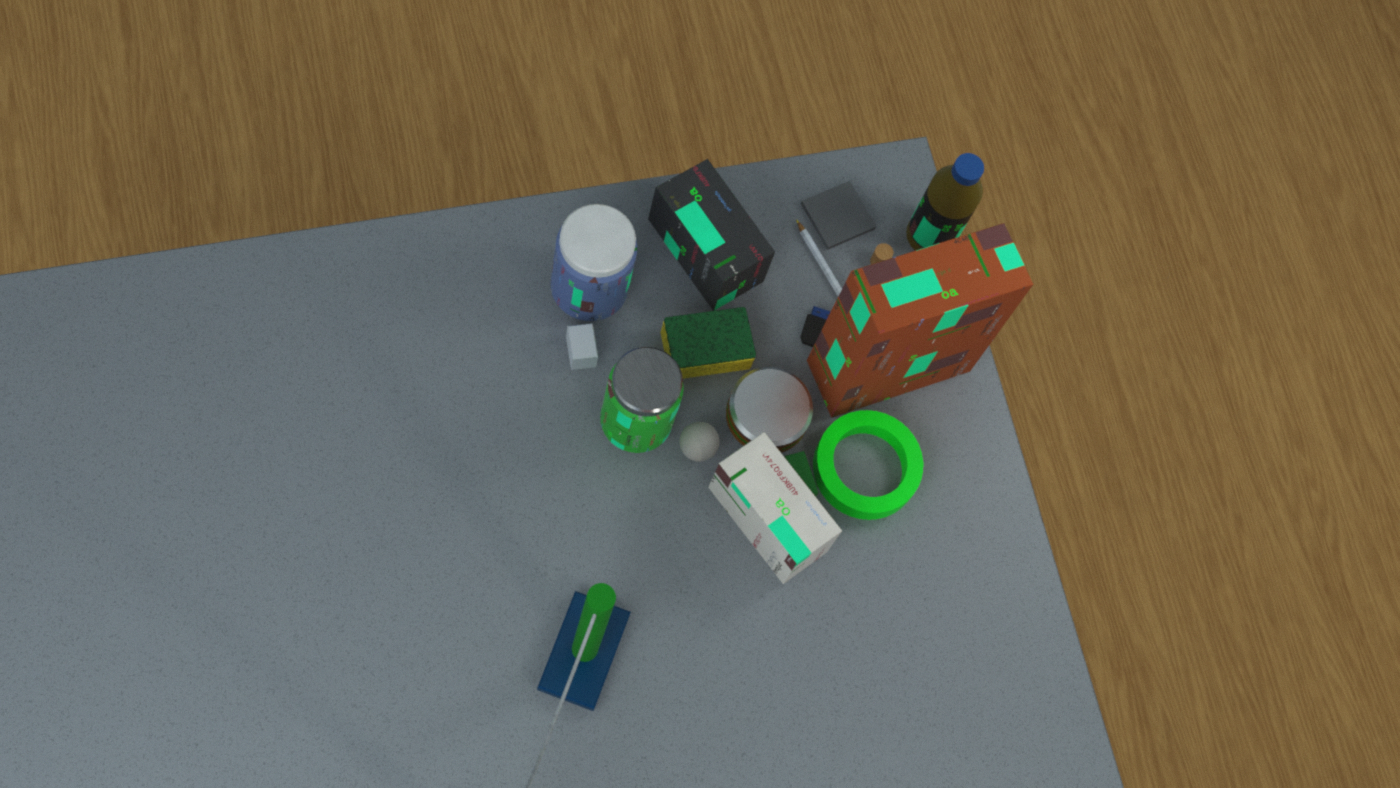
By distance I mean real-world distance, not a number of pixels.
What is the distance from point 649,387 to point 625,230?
16.4cm

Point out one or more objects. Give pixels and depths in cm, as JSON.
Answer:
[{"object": "jar", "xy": [641, 399], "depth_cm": 175.1}, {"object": "block", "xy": [581, 346], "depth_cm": 185.6}]

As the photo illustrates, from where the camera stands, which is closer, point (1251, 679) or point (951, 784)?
point (951, 784)

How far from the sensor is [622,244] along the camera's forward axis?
1.802 m

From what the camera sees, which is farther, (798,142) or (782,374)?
(798,142)

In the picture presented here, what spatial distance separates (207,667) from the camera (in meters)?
1.725

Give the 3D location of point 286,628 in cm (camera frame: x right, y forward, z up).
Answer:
(-39.1, 174.8, -22.2)

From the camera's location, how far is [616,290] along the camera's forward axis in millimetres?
1839

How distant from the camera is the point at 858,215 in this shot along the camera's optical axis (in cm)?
197.5

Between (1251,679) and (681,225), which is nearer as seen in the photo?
(681,225)

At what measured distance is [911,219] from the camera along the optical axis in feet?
6.446

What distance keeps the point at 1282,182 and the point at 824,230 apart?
1.237 m

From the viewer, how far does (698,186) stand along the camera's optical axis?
1.886 metres

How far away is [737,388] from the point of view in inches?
73.10

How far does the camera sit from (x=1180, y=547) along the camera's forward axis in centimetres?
266.5

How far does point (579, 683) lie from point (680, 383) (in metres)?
0.300

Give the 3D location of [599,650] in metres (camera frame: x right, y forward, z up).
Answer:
(-0.096, 1.764, -0.245)

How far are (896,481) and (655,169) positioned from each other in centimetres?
102.1
